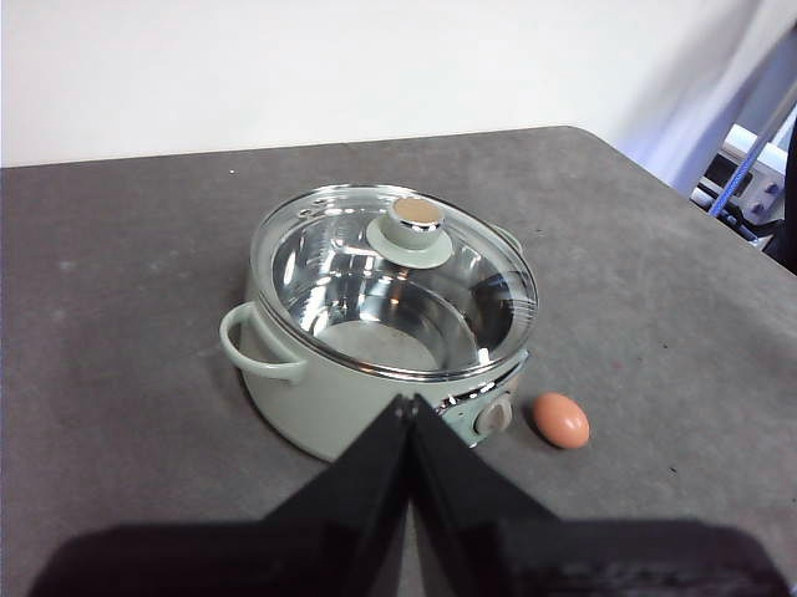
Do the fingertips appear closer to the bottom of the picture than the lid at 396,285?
yes
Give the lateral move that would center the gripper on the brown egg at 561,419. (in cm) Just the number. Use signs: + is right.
14.1
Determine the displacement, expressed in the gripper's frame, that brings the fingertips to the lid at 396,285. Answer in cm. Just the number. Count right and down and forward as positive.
-1.1, 11.2, 41.7
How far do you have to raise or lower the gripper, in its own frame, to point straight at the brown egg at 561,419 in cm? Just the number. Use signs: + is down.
21.4
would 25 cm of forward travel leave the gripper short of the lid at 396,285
yes
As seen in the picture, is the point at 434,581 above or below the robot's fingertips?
below
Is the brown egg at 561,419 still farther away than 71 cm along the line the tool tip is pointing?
no
